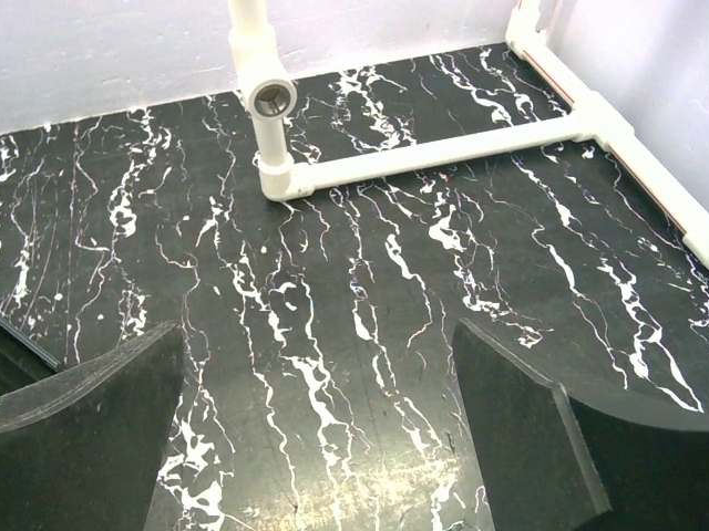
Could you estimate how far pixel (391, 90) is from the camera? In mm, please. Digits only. 603
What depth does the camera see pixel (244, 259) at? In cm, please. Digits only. 44.7
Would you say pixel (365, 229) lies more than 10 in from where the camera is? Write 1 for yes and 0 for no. 1
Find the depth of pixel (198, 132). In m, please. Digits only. 0.549
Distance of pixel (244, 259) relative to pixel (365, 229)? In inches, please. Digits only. 4.7
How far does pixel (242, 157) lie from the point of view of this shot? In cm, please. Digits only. 52.6
